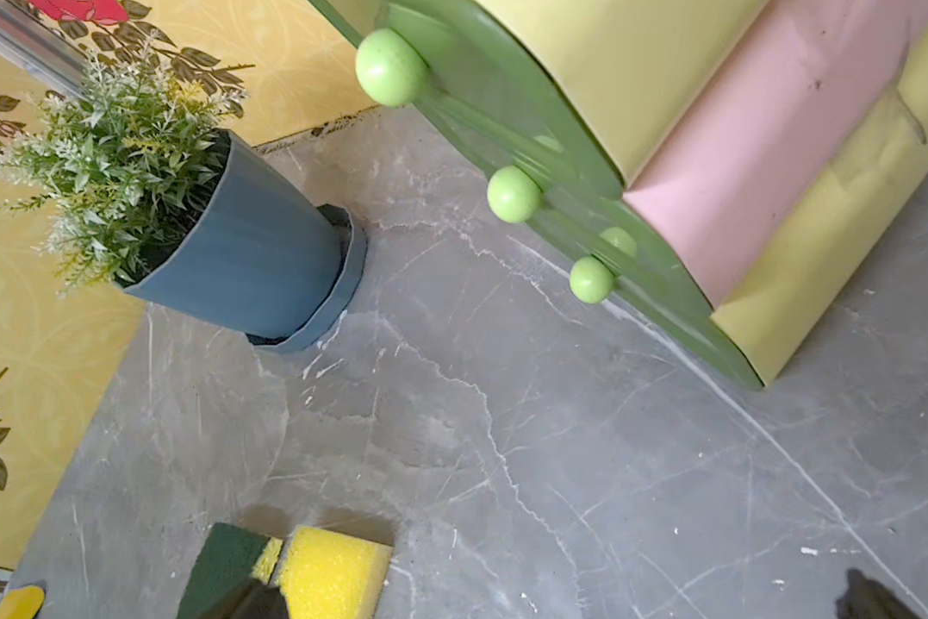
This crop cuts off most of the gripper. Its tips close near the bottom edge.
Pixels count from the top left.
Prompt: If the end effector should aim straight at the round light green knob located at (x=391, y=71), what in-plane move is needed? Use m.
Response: left 0.05, up 0.06

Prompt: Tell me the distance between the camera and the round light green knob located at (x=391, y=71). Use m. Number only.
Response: 0.19

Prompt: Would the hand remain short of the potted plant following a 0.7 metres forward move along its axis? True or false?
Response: false

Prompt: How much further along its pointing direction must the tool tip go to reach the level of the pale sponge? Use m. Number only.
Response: 0.17

